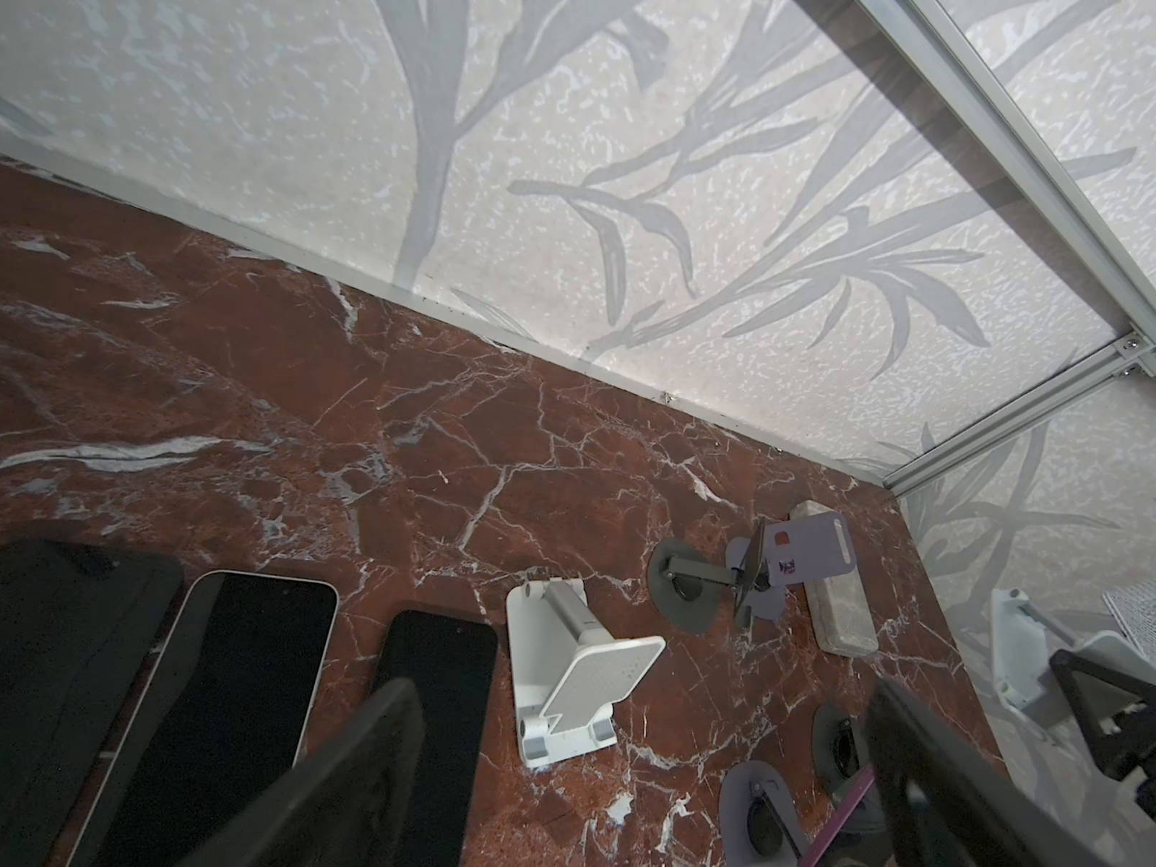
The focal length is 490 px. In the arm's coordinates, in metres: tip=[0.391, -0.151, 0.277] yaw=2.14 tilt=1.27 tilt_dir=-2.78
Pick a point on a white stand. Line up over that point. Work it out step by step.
White stand: pixel (576, 670)
Spot straight below the gripper: (367, 828)
Gap right in the image ≈ 0.071 m
Gap up in the image ≈ 0.064 m
Image right, in the arm's axes = (cos(yaw), sin(yaw)) = (cos(2.14), sin(2.14)) = (-0.539, 0.842)
Image up, in the arm's axes = (-sin(yaw), cos(yaw)) = (-0.842, -0.539)
Move = gap right × image right + gap up × image up = 0.071 × (-0.539, 0.842) + 0.064 × (-0.842, -0.539) = (-0.092, 0.025) m
Target = tip + move = (0.391, -0.151) + (-0.092, 0.025) = (0.299, -0.126) m
Length of the move = √((-0.092)² + 0.025²) = 0.095 m
Already lined up (within 0.02 m)? 0.095 ≥ 0.02, so no
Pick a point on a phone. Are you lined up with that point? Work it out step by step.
Phone: pixel (214, 732)
Spot straight below the gripper: (367, 828)
Gap right in the image ≈ -0.084 m
Gap up in the image ≈ 0.031 m
Image right, in the arm's axes = (cos(yaw), sin(yaw)) = (cos(2.14), sin(2.14)) = (-0.539, 0.842)
Image up, in the arm's axes = (-sin(yaw), cos(yaw)) = (-0.842, -0.539)
Move = gap right × image right + gap up × image up = -0.084 × (-0.539, 0.842) + 0.031 × (-0.842, -0.539) = (0.019, -0.087) m
Target = tip + move = (0.391, -0.151) + (0.019, -0.087) = (0.410, -0.238) m
Length of the move = √(0.019² + (-0.087)²) = 0.089 m
Lined up (within 0.02 m)? 0.089 ≥ 0.02, so no
